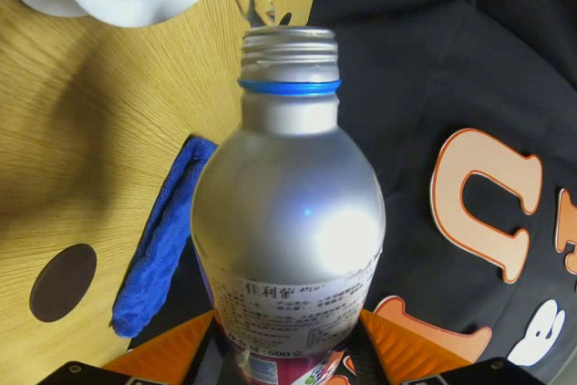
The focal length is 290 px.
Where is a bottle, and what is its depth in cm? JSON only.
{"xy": [290, 204], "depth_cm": 7.0}
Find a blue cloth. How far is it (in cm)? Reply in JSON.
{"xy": [168, 238], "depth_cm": 32.6}
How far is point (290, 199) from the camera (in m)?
0.070
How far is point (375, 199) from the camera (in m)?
0.081
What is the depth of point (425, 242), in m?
0.475
